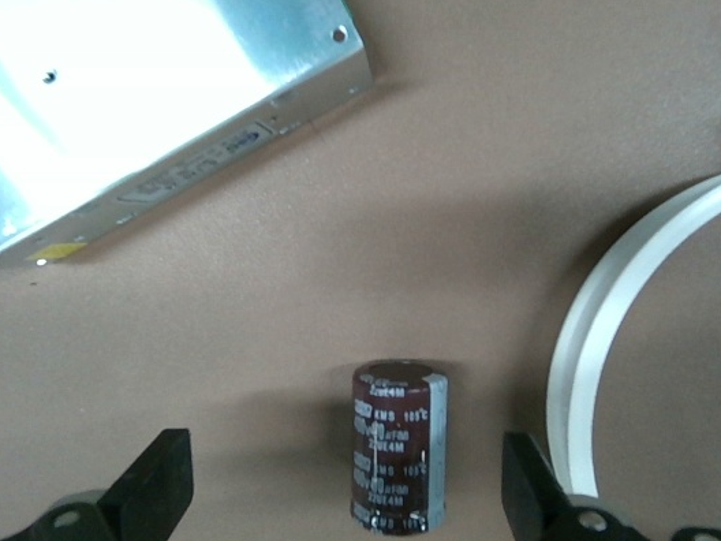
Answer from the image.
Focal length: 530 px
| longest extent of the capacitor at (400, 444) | 2.0 in |
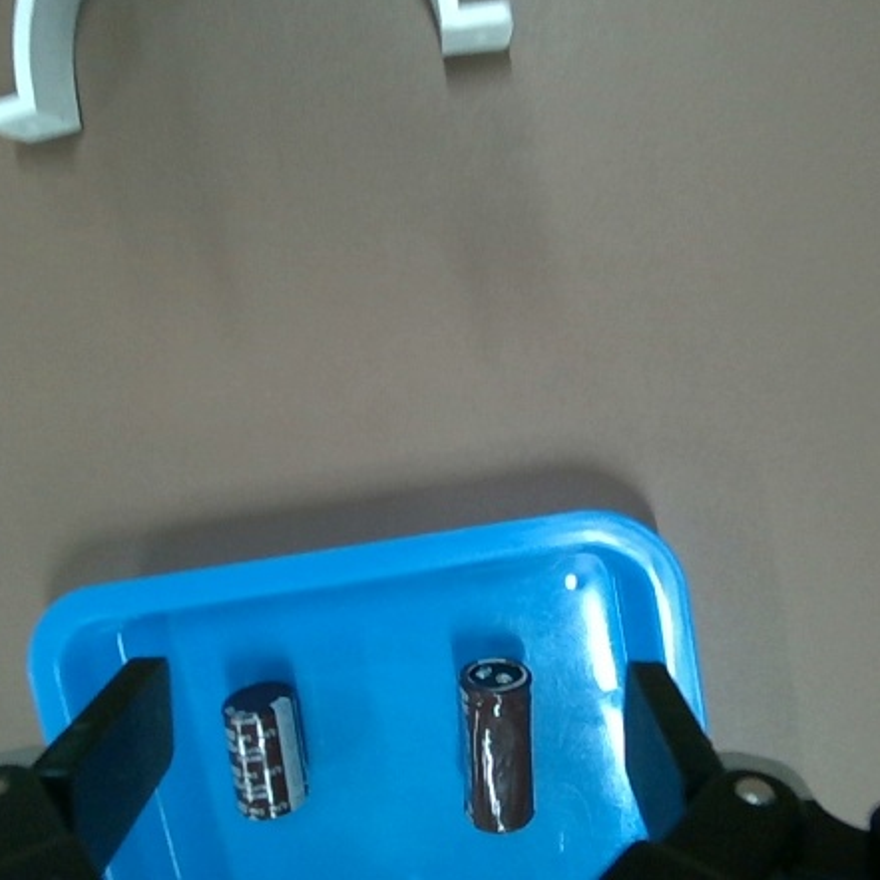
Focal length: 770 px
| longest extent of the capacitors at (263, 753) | 2.1 in |
